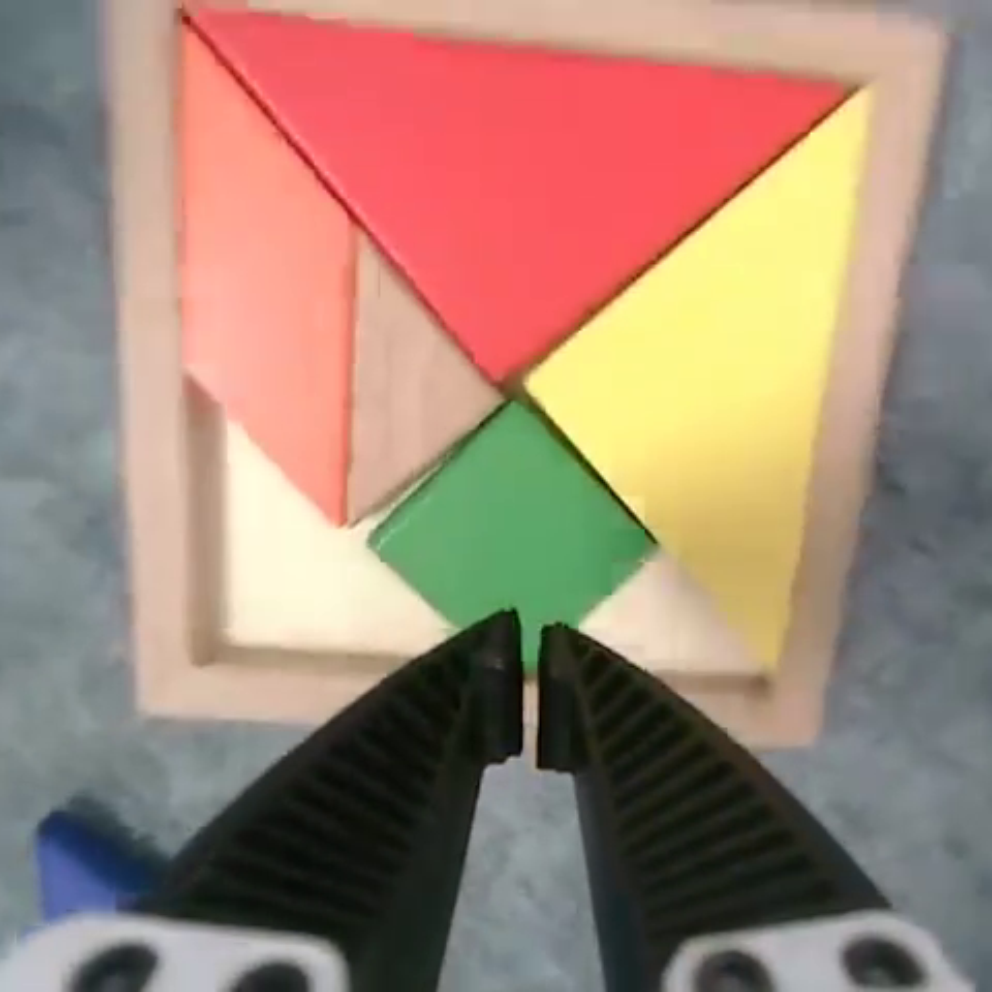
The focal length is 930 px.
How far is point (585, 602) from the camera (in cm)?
15.9
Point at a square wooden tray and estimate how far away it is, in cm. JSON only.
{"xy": [141, 373], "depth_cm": 14.6}
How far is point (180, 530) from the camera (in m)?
0.153
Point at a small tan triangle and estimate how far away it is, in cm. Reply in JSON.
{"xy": [410, 381], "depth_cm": 14.8}
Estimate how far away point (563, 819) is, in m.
0.181
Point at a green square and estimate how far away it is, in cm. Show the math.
Location: (513, 519)
Endpoints: (439, 461), (588, 610)
Size in the image = √((588 − 439)² + (610 − 461)²) = 211 px
Actual size ≈ 3.6 cm
Depth = focal length × actual size ÷ size in the image = 930 × 3.6 ÷ 211 = 15.9 cm
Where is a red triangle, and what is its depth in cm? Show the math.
Location: (507, 187)
Endpoints: (481, 374), (520, 45)
Size in the image = √((520 − 481)² + (374 − 45)²) = 331 px
Actual size ≈ 4.8 cm
Depth = focal length × actual size ÷ size in the image = 930 × 4.8 ÷ 331 = 13.5 cm
